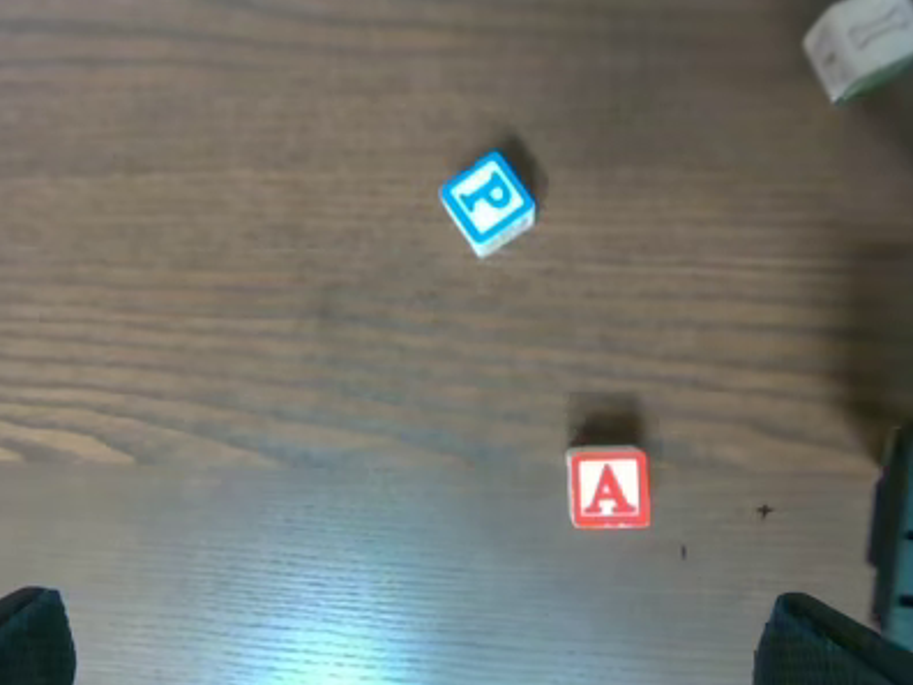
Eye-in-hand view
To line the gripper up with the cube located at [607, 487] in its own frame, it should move 8.0 centimeters right and 10.3 centimeters down.
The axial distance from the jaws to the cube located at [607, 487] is 17.6 centimeters.
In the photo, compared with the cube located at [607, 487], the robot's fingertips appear lower.
